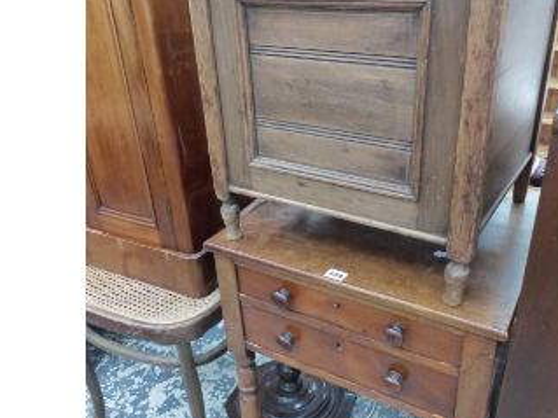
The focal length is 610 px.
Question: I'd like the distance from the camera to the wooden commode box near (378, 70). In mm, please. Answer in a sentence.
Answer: The wooden commode box near (378, 70) appears at a camera distance of 979 mm.

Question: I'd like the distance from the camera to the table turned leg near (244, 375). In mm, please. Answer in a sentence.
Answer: The table turned leg near (244, 375) is at a depth of 1495 mm.

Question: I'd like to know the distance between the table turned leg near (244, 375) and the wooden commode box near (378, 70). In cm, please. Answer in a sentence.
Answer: Measured in 3D, the distance from the table turned leg near (244, 375) to the wooden commode box near (378, 70) is 85.7 cm.

